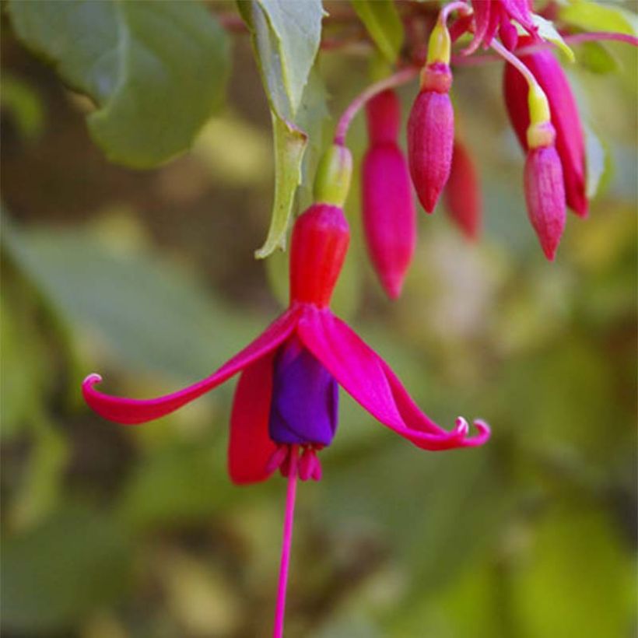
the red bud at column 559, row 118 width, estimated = 0.8 centimeters
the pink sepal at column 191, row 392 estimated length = 2.3 centimeters
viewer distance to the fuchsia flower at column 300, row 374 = 20.6 centimeters
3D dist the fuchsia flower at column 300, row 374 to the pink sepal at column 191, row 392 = 1.5 centimeters
